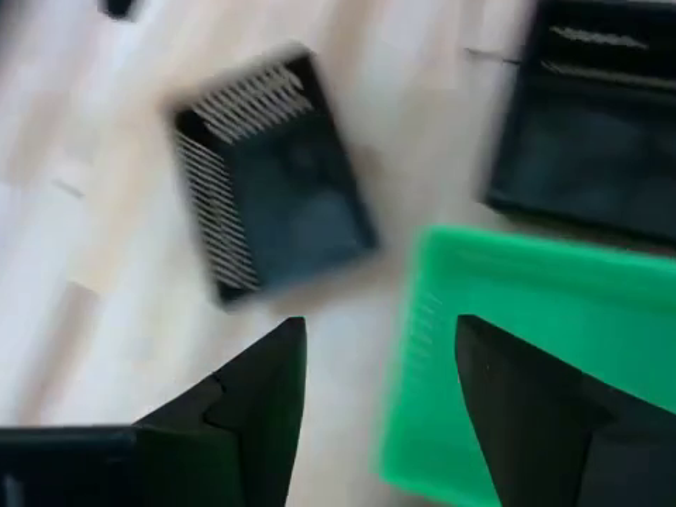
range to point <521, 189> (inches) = 10.5
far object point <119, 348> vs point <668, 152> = point <119, 348>
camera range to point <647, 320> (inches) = 9.4
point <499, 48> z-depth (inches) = 13.4
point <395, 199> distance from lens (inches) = 13.1
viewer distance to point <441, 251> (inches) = 8.5
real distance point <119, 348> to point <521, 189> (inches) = 12.2
